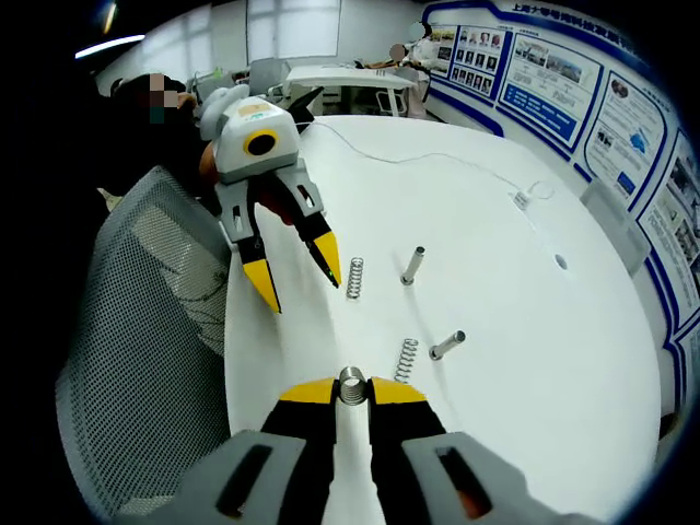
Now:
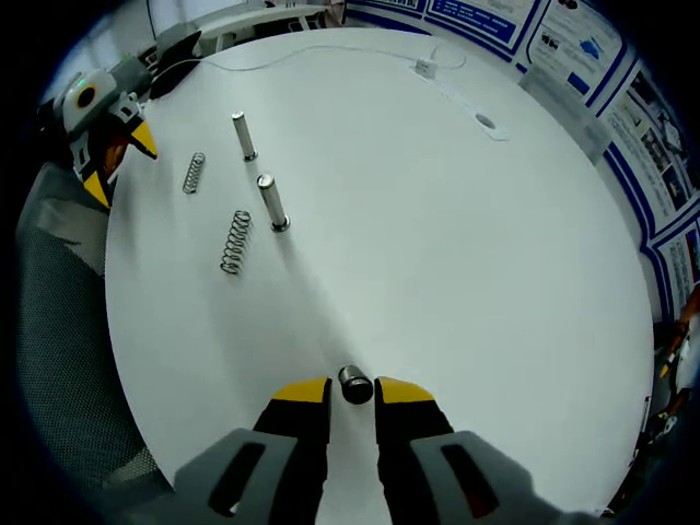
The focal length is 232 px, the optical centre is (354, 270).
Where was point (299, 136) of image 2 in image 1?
[444, 269]
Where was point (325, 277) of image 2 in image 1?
[463, 397]
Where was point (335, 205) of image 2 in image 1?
[472, 343]
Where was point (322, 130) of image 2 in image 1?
[460, 268]
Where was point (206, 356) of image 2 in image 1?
[364, 445]
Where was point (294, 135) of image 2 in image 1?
[440, 267]
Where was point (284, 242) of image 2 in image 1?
[439, 368]
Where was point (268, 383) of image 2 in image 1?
hidden
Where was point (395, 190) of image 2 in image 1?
[507, 335]
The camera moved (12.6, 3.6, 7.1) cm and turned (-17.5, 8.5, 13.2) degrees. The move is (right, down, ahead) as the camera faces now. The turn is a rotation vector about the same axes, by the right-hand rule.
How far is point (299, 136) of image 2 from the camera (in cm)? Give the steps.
Match in image 1: (444, 269)
Lens distortion: too large to triangulate
Depth by eye ≈ 22.3 cm
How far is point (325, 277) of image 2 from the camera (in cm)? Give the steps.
Match in image 1: (463, 397)
Lens distortion: too large to triangulate
Depth by eye ≈ 17.4 cm
